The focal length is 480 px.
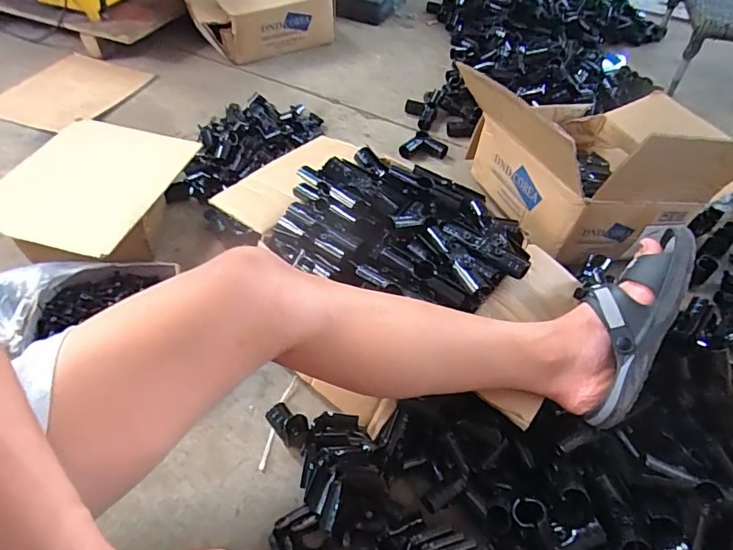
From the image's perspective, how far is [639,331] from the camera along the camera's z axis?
1.741ft

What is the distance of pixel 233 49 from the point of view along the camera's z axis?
1249mm

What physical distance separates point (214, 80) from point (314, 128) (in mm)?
402

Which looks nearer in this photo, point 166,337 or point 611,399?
point 166,337

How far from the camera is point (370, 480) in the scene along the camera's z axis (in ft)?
1.832

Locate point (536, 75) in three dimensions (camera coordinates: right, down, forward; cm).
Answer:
(39.2, -45.7, 107.0)

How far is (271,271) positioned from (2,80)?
1501 millimetres

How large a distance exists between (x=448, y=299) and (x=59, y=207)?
2.600 feet

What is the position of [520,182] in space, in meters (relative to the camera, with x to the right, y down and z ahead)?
(0.275, -0.165, 0.835)

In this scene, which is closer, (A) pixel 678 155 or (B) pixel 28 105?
(A) pixel 678 155

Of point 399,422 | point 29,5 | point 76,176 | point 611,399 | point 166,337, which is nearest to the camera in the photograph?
point 166,337

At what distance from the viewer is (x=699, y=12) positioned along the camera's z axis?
126.8cm

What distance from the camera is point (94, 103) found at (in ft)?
3.736

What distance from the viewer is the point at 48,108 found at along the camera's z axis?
120.3 centimetres

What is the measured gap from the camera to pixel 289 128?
1.063 metres

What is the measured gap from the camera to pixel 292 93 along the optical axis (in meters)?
1.246

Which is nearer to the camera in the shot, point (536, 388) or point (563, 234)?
point (536, 388)

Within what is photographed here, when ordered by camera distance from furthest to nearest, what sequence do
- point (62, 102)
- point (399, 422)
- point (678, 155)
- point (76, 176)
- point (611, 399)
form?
point (62, 102) > point (76, 176) > point (678, 155) > point (399, 422) > point (611, 399)

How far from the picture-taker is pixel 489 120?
87.7cm

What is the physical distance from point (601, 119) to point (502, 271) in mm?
571

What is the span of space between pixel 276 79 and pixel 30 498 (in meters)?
1.156

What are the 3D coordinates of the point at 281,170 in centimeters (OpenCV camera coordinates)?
(-14.1, -17.6, 80.3)

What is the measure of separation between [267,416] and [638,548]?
467 mm
